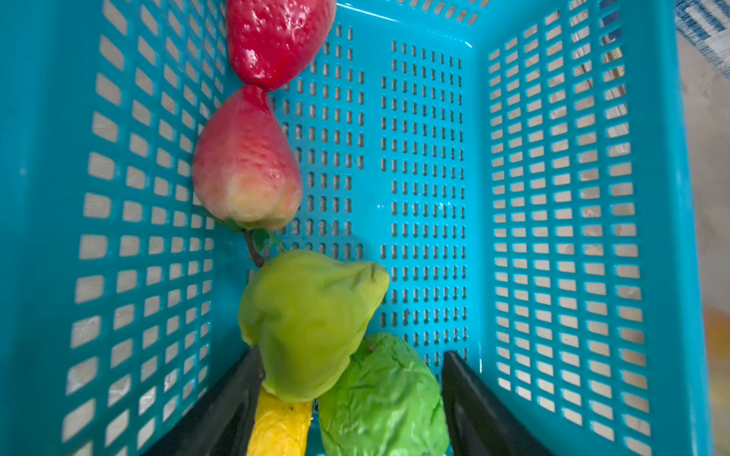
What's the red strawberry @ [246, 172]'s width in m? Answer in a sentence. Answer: The real width of the red strawberry @ [246, 172] is roughly 0.047 meters.
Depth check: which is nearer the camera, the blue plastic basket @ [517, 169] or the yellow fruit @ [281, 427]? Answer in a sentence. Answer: Comparing how far the blue plastic basket @ [517, 169] and the yellow fruit @ [281, 427] are from the camera, the nearer is the yellow fruit.
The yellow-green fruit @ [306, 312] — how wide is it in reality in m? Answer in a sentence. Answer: The physical width of the yellow-green fruit @ [306, 312] comes out to 0.057 meters.
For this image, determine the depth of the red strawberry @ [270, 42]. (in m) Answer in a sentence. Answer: Along the camera's viewing axis, the red strawberry @ [270, 42] is 0.145 meters out.
